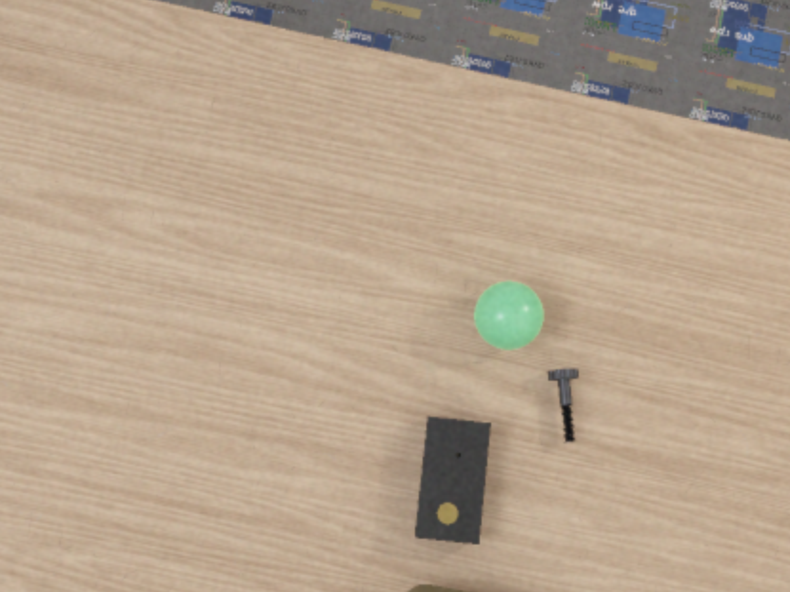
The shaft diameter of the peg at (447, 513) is 1.5 centimetres.
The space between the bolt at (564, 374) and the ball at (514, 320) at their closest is 2.8 centimetres.
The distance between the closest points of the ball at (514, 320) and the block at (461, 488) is 5.8 centimetres.
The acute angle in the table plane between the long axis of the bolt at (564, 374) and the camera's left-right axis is 86 degrees.
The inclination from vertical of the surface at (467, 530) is 89 degrees.
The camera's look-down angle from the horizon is 78 degrees.
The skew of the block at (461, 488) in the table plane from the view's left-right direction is 83 degrees.
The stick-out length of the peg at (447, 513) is 0.7 centimetres.
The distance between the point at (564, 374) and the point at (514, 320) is 6.3 centimetres.
